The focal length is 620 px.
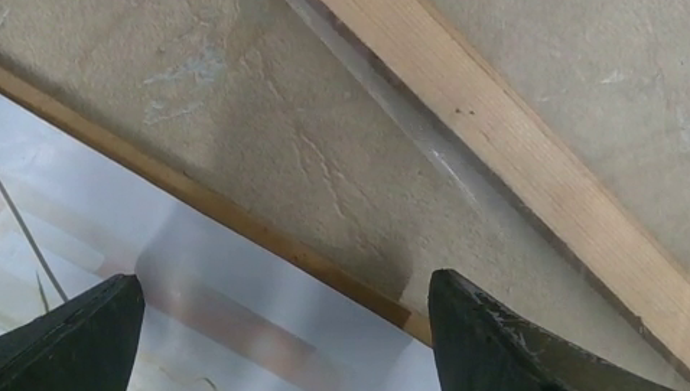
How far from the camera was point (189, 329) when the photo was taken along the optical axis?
0.517 ft

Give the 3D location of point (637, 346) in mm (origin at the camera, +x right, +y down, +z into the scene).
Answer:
(81, 42, 177)

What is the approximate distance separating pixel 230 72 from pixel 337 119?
0.094 ft

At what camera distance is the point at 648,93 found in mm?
164

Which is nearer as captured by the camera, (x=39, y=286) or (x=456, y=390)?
(x=456, y=390)

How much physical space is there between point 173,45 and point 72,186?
0.138 ft

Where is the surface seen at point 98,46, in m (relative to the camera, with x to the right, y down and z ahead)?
(-0.059, -0.035, 0.144)

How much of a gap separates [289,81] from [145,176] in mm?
42

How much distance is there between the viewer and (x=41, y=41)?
142 millimetres

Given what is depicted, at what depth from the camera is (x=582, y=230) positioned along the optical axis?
16.8 cm

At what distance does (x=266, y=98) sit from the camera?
0.151 metres

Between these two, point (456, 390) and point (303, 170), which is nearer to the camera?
point (456, 390)

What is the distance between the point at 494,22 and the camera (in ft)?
0.508

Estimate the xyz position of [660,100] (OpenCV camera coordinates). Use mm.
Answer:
(82, -25, 164)

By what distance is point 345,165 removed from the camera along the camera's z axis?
0.157 metres

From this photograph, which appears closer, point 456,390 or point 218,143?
point 456,390

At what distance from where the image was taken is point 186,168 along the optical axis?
152 millimetres

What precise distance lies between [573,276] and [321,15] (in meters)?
0.097

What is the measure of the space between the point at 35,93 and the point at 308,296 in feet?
0.272

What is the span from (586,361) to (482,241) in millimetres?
75

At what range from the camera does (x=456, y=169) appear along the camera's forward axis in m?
0.161
